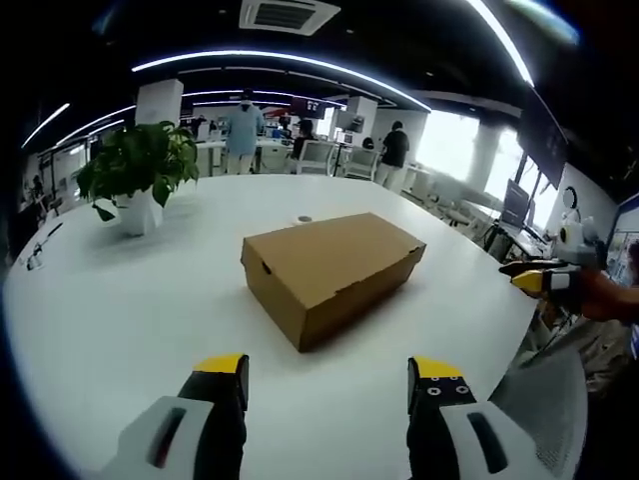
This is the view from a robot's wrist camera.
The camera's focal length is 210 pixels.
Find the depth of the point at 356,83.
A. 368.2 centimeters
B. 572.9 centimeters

A

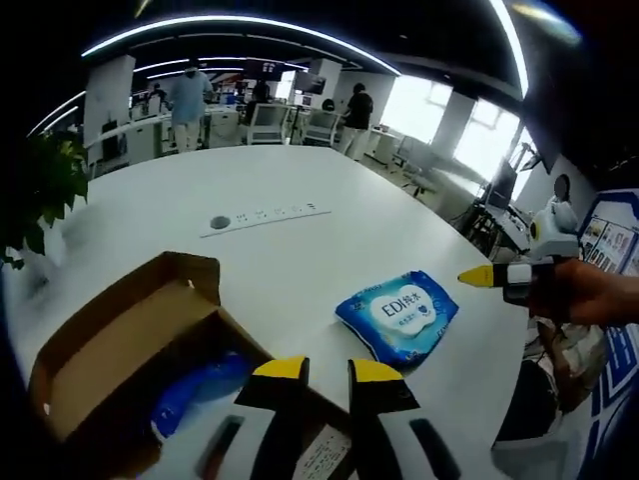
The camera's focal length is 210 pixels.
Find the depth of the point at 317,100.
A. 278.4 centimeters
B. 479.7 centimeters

A

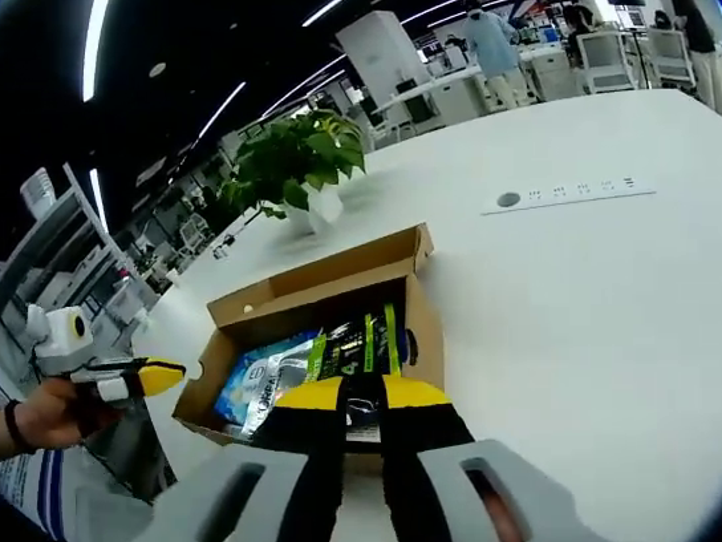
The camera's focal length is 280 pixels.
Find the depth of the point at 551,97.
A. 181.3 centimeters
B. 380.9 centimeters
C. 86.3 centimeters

A

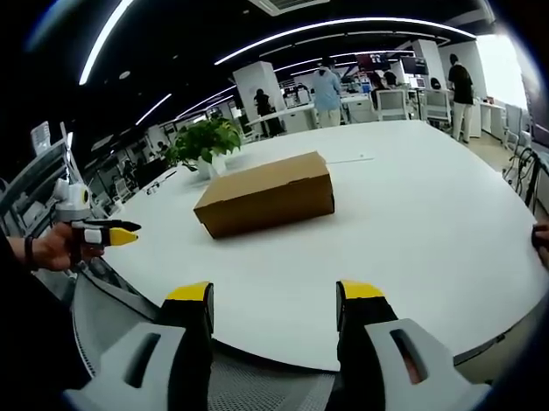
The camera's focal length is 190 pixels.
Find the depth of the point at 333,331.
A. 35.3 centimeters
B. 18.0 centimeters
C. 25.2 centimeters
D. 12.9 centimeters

B

